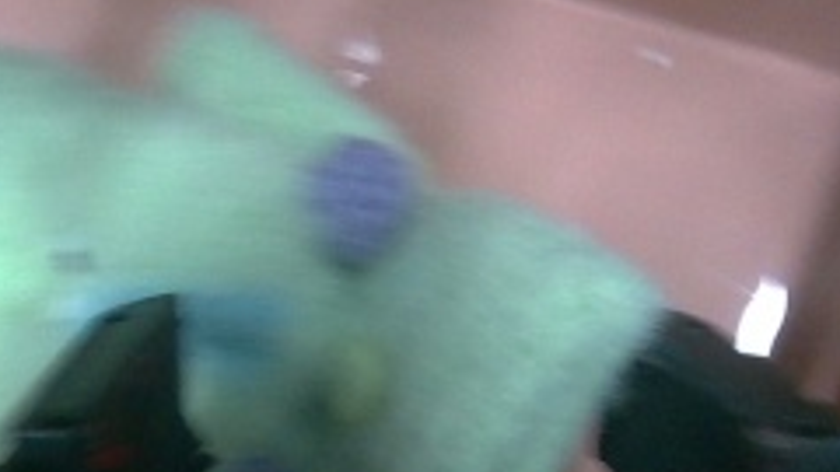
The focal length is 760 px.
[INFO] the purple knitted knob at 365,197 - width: 15 mm
